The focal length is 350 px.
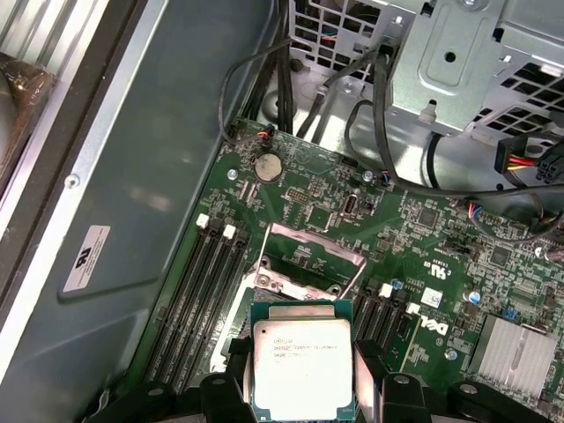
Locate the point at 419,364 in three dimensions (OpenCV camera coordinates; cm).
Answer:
(9.8, 10.6, 24.7)

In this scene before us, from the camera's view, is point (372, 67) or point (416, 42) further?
point (372, 67)

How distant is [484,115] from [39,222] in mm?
277

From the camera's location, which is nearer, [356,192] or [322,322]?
[322,322]

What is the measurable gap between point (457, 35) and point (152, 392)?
0.21 metres

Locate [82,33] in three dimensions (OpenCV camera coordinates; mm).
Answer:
(-175, -161, 302)

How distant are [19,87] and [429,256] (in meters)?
0.36

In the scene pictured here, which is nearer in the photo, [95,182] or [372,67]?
[95,182]

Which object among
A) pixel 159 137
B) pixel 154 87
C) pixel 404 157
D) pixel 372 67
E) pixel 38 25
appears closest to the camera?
pixel 154 87

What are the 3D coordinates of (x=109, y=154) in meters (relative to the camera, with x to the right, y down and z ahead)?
(-0.064, -0.023, 0.128)

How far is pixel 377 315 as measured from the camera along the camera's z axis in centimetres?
24.6

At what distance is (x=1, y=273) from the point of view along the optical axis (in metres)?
0.11

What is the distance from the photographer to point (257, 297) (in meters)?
0.25

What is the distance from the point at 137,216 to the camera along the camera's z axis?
179 mm

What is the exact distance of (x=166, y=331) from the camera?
0.25 m

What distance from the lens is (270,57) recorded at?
284mm

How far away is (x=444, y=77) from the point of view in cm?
18.0

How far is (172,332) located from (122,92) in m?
0.19

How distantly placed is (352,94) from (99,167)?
0.706 ft

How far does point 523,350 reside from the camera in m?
0.24

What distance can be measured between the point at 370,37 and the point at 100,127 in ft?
0.58

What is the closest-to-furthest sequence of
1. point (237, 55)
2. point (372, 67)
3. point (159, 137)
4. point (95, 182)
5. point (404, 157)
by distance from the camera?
point (95, 182) → point (159, 137) → point (237, 55) → point (372, 67) → point (404, 157)

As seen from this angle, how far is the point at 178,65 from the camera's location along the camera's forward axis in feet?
0.51
